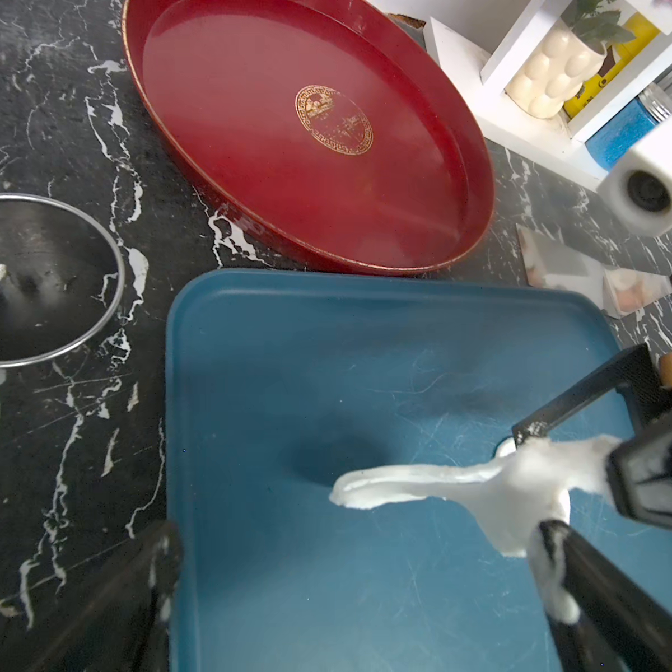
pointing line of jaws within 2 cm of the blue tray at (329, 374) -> No.
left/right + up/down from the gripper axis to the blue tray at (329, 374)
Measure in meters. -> left 0.019 / down 0.034
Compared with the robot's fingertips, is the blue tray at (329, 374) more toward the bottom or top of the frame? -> Top.
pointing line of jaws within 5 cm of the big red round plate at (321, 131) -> No.
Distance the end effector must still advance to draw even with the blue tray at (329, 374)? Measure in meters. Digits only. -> 0.122
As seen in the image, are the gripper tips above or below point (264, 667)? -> Above.
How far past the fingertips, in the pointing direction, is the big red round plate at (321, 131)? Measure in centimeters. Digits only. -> 27.4
